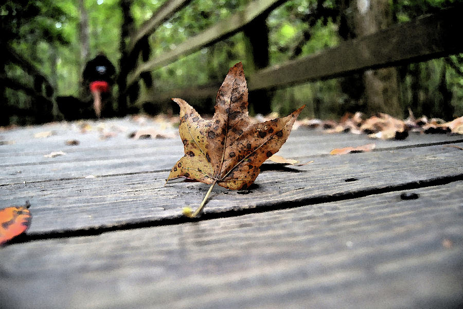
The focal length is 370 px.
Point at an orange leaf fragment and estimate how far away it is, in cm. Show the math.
Location: (354, 149)
Endpoints: (330, 152), (375, 146)
Size in pixels = sqrt((375 - 330)^2 + (152 - 146)^2) = 45 px
True size: about 5.3 cm
Distance = focal length * true size / size in pixels = 370 * 5.3 / 45 = 43.6 cm
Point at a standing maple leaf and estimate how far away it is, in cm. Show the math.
Location: (227, 139)
Endpoints: (184, 212), (304, 105)
Size in pixels = sqrt((304 - 184)^2 + (212 - 105)^2) = 161 px
True size: about 13.3 cm
Distance = focal length * true size / size in pixels = 370 * 13.3 / 161 = 30.6 cm
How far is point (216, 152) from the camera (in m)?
0.309
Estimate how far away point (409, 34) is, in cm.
53.9
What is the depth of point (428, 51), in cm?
52.3
